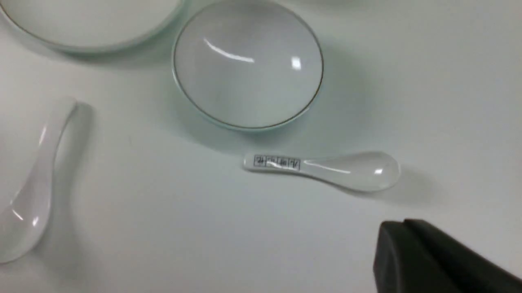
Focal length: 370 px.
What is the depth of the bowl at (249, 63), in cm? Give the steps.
Actual span ~ 14.3 cm
Edges: (172, 65), (323, 65)
Span in pixels = 323 - 172 = 151 px
Depth = focal length * actual span / span in pixels = 370 * 14.3 / 151 = 35.0 cm
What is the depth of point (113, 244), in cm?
30.6
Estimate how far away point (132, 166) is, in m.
0.33
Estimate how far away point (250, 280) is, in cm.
31.0
